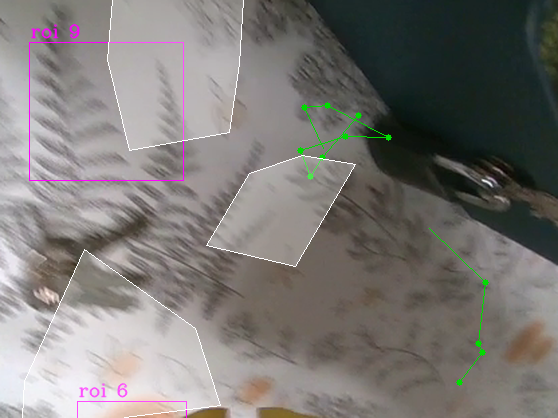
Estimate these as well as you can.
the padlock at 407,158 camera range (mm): 185
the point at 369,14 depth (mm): 134
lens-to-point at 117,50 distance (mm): 133
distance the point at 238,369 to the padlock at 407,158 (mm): 112
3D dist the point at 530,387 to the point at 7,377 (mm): 418
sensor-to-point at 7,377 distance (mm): 160
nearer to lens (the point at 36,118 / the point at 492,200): point at 36,118
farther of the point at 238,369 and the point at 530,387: point at 530,387
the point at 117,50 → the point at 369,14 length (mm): 64
